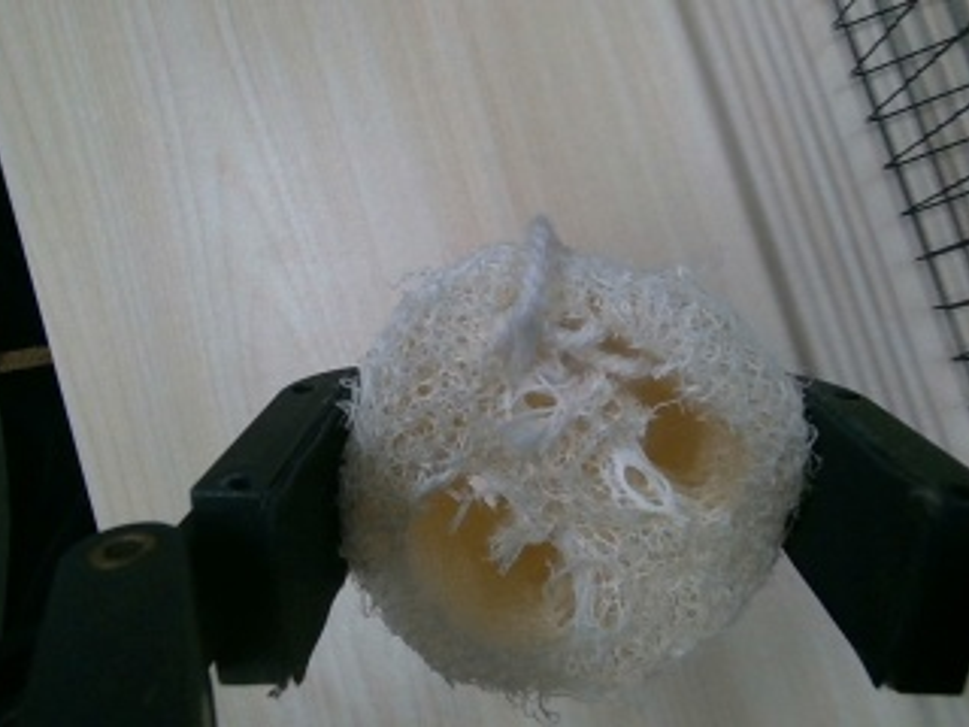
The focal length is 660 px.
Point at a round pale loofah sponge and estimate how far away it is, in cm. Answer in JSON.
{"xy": [576, 443], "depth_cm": 7.0}
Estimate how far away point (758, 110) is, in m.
0.178
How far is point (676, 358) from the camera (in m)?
0.069
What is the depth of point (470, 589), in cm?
7.4
